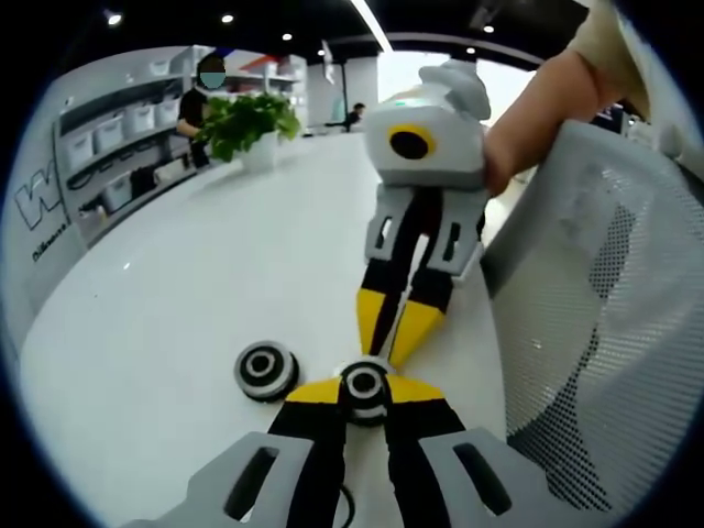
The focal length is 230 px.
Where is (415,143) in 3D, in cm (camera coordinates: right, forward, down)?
(3.1, 11.5, -7.1)

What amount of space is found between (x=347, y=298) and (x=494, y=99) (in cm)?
534.9

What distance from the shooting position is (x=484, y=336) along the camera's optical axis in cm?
16.1

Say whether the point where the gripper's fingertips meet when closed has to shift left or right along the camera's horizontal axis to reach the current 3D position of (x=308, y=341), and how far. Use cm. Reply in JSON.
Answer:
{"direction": "left", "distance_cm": 4.3}

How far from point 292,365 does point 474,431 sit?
11.4 centimetres

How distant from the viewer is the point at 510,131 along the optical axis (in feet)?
0.550

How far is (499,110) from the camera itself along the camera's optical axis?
3254mm

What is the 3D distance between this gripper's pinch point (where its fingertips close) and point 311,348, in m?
0.062

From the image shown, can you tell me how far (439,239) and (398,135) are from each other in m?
0.067

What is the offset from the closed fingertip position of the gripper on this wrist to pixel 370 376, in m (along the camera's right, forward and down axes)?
(0.002, 0.006, 0.001)

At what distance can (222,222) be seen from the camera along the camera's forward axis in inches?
14.27

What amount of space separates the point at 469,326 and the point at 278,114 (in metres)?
0.759

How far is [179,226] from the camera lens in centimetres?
38.4

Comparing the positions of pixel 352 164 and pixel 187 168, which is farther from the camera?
pixel 187 168

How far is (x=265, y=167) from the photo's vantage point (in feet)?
2.250

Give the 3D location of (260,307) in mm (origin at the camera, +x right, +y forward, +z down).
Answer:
(-91, 197, 34)

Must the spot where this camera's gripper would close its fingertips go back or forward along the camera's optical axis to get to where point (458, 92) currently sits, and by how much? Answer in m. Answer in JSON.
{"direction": "back", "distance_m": 0.018}

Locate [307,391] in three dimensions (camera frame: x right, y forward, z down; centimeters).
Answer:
(-2.4, 9.3, 5.4)

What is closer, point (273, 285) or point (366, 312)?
point (366, 312)

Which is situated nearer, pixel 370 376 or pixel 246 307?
pixel 370 376

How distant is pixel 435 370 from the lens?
14.3cm

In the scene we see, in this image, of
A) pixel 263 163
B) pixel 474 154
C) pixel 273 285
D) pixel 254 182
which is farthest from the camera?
pixel 263 163

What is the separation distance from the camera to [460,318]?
0.582ft

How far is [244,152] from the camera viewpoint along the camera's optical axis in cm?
62.5

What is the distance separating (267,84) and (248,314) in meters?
3.631

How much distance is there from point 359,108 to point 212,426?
15.922ft

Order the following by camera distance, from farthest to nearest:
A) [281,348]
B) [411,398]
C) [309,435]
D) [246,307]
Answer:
[246,307] > [281,348] > [411,398] > [309,435]
